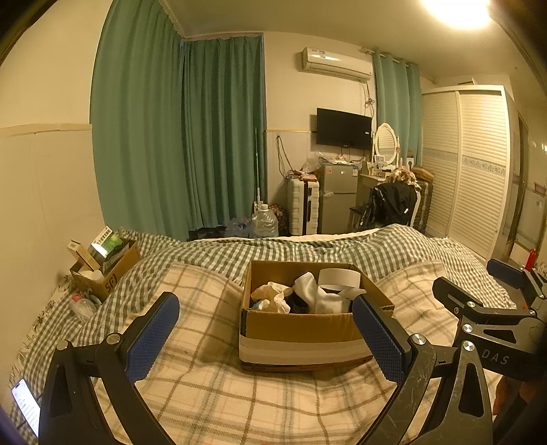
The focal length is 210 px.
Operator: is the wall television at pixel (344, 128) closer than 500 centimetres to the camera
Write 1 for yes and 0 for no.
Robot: 1
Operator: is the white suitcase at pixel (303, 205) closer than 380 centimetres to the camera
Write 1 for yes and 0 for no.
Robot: 1
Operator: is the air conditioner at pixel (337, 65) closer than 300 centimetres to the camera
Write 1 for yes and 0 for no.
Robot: 1
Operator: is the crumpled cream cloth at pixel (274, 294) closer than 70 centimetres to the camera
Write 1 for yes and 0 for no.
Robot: 1
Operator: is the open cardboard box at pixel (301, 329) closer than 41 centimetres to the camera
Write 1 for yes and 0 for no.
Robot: 1
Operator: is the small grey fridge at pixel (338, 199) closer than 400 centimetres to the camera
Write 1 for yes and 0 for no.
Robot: 1
